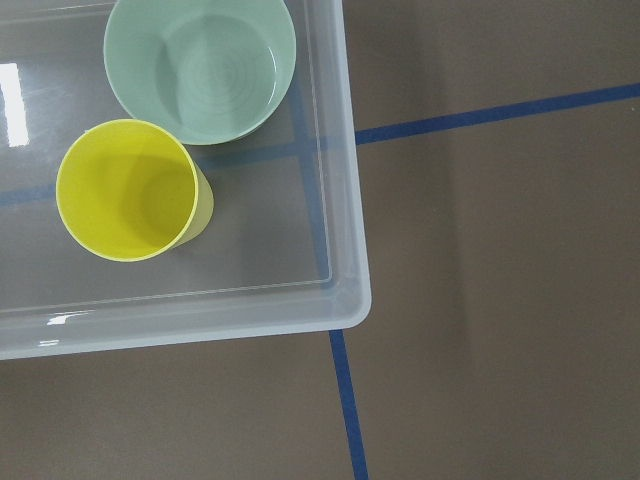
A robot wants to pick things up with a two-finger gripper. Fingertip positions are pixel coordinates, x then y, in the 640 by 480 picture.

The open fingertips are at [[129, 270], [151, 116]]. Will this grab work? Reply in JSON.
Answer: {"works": true}

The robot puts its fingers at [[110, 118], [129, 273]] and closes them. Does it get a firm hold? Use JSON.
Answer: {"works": true}

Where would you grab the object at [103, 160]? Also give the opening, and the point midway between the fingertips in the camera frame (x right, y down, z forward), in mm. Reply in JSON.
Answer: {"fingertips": [[113, 266], [157, 115]], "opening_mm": 90, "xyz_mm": [-106, -30, 266]}

